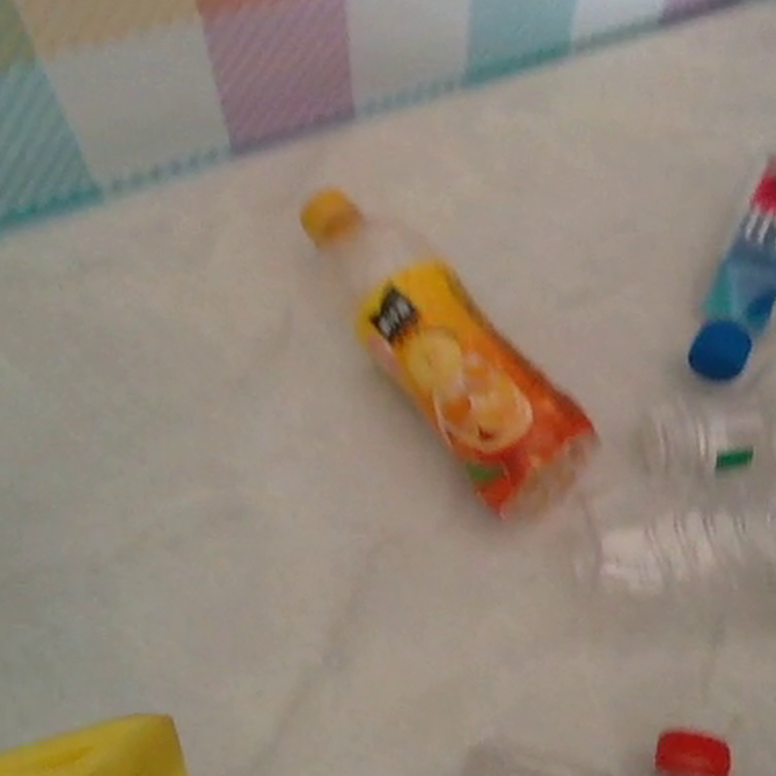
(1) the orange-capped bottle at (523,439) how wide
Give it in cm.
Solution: About 5.4 centimetres.
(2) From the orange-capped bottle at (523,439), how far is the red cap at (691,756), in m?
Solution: About 0.149 metres.
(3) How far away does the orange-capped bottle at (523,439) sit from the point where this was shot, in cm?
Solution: About 36.3 centimetres.
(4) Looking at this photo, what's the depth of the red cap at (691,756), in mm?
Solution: About 320 millimetres.
